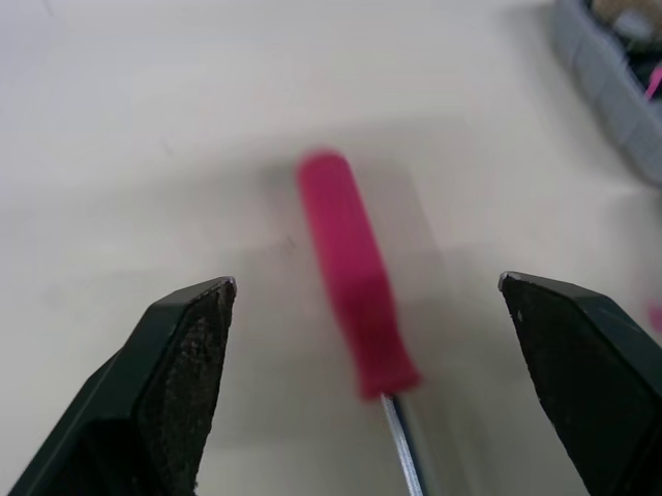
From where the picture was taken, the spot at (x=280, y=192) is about 15.4 cm away.
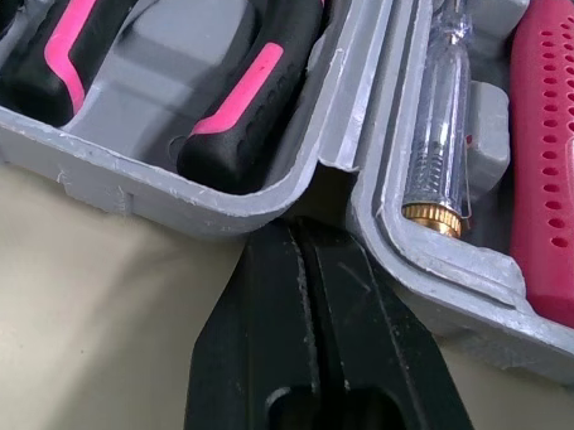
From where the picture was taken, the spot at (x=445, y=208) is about 9.4 cm away.
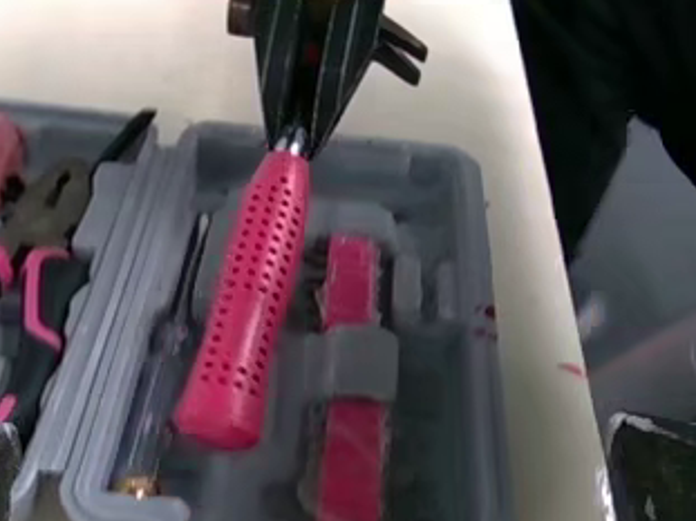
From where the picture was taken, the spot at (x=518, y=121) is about 40.4 cm away.
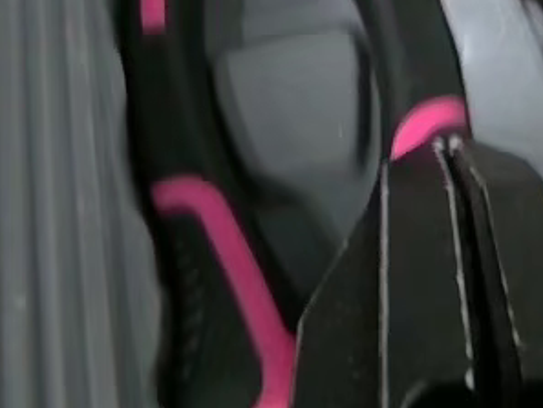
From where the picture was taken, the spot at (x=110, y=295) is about 10.6 cm away.
